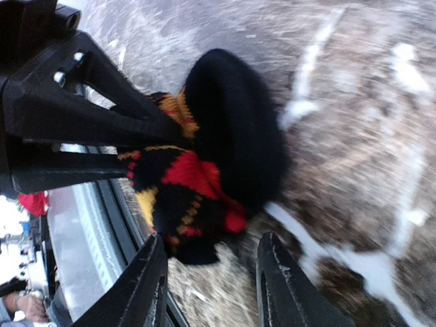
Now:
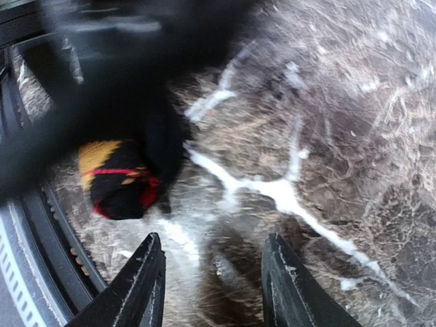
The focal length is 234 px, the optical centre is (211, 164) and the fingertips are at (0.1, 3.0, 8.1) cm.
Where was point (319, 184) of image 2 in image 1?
[431, 268]
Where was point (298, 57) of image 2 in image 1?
[409, 30]
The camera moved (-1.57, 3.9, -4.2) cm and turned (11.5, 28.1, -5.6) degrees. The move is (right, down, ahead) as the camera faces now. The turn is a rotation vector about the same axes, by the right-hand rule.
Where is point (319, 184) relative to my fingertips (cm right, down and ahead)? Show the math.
In image 1: (431, 268)
Lens distortion: too large to triangulate
Depth by eye: about 10.6 cm
Right of the camera: about 5.3 cm
Down from the camera: about 1.0 cm
From the fingertips = (right, down, depth) - fingertips = (5.3, 1.0, 10.6) - (0.1, 3.0, 8.1) = (5.2, -2.0, 2.5) cm
Would the fingertips close on that exact spot? no
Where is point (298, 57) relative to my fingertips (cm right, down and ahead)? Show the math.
In image 1: (409, 30)
Lens distortion: noticeable, but triangulation still works here
With the camera's turn undone = (409, 30) rotated by (-11.5, -28.1, 5.6) degrees = (261, 118)
Shift in y = 118 - 57 = 61 px
Pixels from centre = 118 - 164 = -46 px
Depth = (focal length * move down - pixels from centre * move ahead) / shift = (234 * 3.9 - (-46) * (-4.2)) / 61 = (912.6 - 193.2) / 61 = 719.4 / 61 = 11.8 cm
Right of the camera: about 5.0 cm
Down from the camera: about -6.1 cm
From the fingertips = (right, down, depth) - fingertips = (5.0, -6.1, 11.8) - (0.1, 3.0, 8.1) = (4.9, -9.1, 3.7) cm
Would the fingertips close on that exact spot? no
